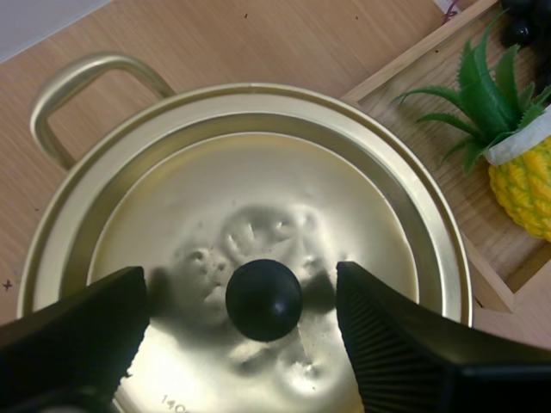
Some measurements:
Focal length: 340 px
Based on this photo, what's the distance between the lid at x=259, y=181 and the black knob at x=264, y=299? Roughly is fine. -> ~5 centimetres
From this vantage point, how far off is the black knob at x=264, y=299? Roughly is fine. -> ~10 centimetres
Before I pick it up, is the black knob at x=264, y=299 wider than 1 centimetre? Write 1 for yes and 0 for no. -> 1
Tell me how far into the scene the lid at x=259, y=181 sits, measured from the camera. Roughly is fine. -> ~14 centimetres
